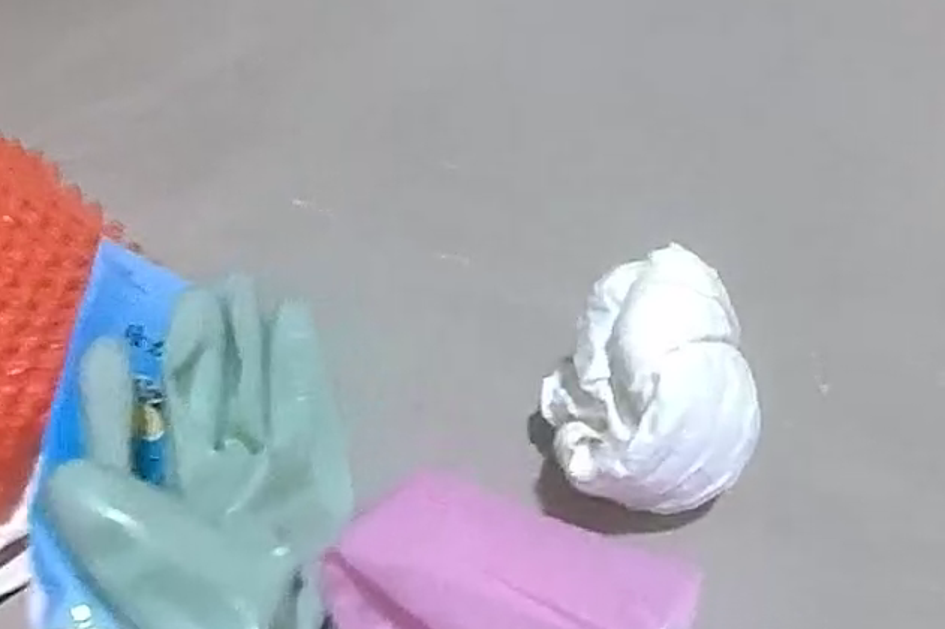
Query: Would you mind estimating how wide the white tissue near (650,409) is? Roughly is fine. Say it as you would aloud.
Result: Forty-eight millimetres.
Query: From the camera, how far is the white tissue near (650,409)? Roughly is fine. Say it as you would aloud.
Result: One hundred seventy-nine millimetres.
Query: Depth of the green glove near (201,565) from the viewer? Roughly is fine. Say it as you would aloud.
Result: One hundred sixty-six millimetres.
